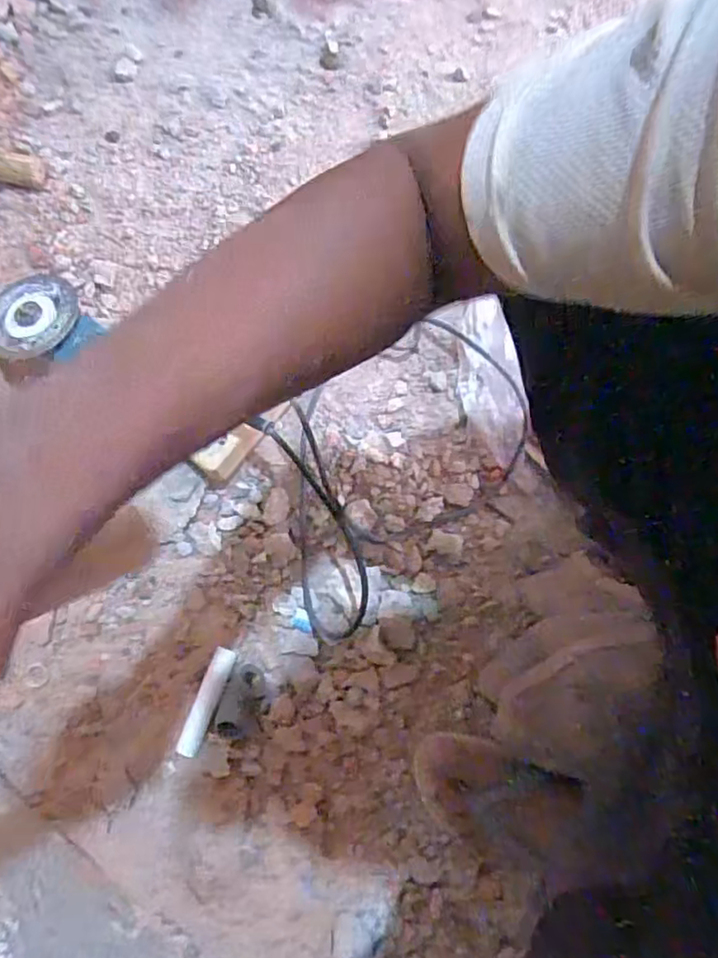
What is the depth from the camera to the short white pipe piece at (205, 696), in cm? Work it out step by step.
Edges: (229, 649), (182, 757)
Real size across the view ≈ 11.8 cm
Size in pixels = sqrt((229 - 182)^2 + (757 - 649)^2) = 118 px
Focal length ≈ 620 px
Depth = focal length * real size / size in pixels = 620 * 11.8 / 118 = 62.0 cm
